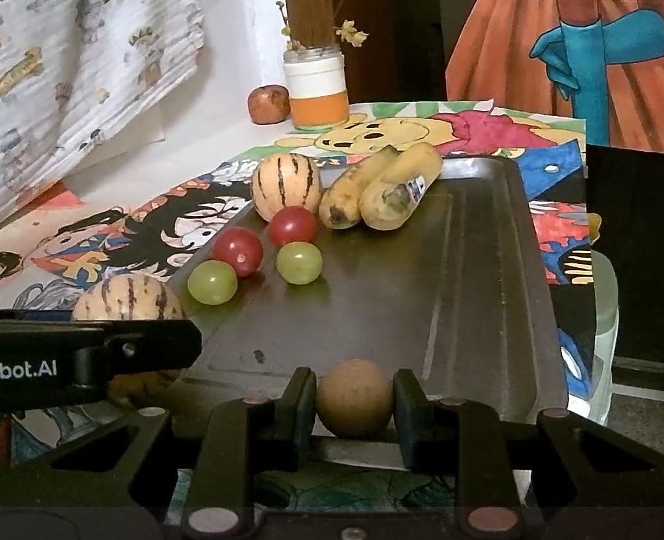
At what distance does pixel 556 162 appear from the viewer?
34.3 centimetres

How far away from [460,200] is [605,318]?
1.428ft

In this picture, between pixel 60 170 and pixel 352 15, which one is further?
pixel 352 15

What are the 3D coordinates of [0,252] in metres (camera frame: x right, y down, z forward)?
(-0.318, -0.017, 0.377)

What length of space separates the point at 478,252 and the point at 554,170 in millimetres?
138

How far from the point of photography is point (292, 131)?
624mm

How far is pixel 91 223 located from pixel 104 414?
0.293m

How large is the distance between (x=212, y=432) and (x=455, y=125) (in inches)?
20.58

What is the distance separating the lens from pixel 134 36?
1.546ft

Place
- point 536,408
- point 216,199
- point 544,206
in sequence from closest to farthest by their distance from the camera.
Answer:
point 536,408
point 544,206
point 216,199

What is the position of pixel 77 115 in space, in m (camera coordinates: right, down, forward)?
(-0.280, -0.167, 0.450)

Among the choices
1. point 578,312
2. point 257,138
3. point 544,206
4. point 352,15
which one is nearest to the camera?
point 578,312

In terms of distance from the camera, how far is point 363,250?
285mm

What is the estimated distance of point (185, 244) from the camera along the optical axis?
0.341 m

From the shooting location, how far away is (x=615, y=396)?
90.6 centimetres

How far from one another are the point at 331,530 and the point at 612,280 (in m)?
0.747

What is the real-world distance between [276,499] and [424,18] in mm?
830

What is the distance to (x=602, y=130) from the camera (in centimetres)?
70.2

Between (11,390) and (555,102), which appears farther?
(555,102)

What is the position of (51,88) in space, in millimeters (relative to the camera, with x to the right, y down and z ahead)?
(-288, -183, 402)

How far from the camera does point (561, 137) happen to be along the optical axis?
468 millimetres

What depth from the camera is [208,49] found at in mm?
622

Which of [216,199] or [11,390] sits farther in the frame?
[216,199]
